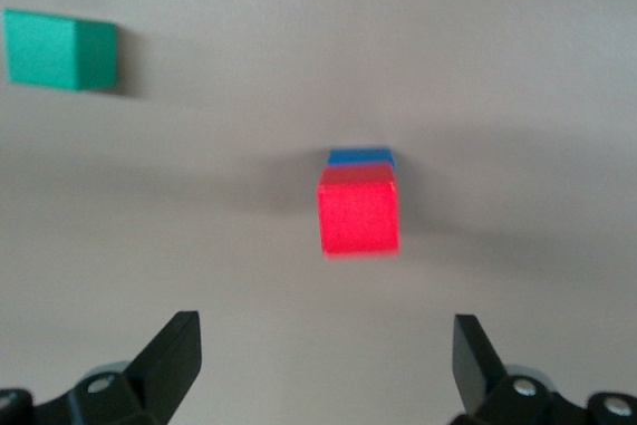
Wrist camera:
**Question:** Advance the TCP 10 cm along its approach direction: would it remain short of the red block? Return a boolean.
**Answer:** True

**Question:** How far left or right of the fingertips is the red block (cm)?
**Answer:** right by 1.2

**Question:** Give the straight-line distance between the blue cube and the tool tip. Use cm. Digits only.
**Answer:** 18.5

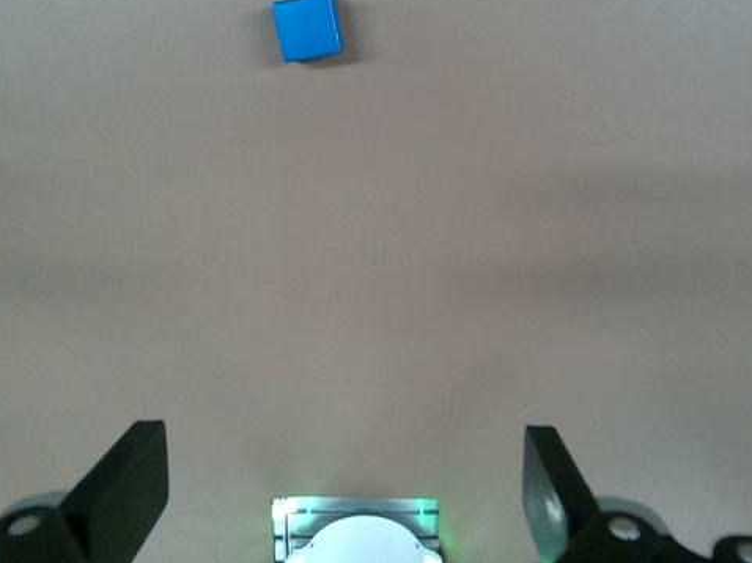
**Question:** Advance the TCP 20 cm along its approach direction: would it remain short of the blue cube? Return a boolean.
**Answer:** True

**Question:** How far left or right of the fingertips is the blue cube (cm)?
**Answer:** left by 5.8

